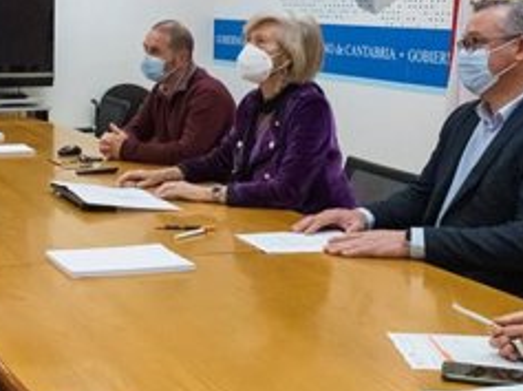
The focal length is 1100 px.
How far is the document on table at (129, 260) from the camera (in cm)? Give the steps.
Opposite edges: (52, 264), (182, 257)
Physical size ≈ 30.0 cm
Apparent size = √((182 − 52)² + (264 − 257)²) = 130 px
Distance from the camera = focal length × physical size / apparent size = 1100 × 30.0 / 130 = 253.8 cm
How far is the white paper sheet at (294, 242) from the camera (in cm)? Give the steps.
Opposite edges: (237, 235), (339, 235)
Physical size ≈ 26.0 cm
Apparent size = 339 − 237 = 102 px
Distance from the camera = focal length × physical size / apparent size = 1100 × 26.0 / 102 = 280.4 cm
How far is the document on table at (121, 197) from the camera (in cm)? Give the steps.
Opposite edges: (53, 191), (176, 206)
Physical size ≈ 37.5 cm
Apparent size = √((176 − 53)² + (206 − 191)²) = 124 px
Distance from the camera = focal length × physical size / apparent size = 1100 × 37.5 / 124 = 332.7 cm
